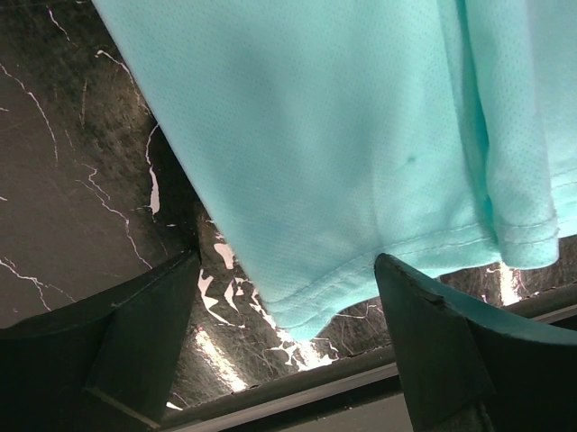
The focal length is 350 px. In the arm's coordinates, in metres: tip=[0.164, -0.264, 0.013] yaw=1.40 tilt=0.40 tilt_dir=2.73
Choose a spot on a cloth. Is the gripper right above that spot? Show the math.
Cloth: pixel (341, 132)
Spot straight below the gripper: (285, 264)
Offset right in the picture ~ 0.020 m
Offset up in the picture ~ 0.056 m
Picture right, in the arm's axes = (cos(yaw), sin(yaw)) = (cos(1.40), sin(1.40)) = (0.170, 0.985)
Picture up, in the arm's axes = (-sin(yaw), cos(yaw)) = (-0.985, 0.170)
Move = offset right * picture right + offset up * picture up = 0.020 * (0.170, 0.985) + 0.056 * (-0.985, 0.170) = (-0.052, 0.029) m
New position = tip + move = (0.164, -0.264) + (-0.052, 0.029) = (0.112, -0.235) m
Length of the move = sqrt((-0.052)**2 + 0.029**2) = 0.060 m
Lined up (within 0.02 m)? 0.060 >= 0.02, so no
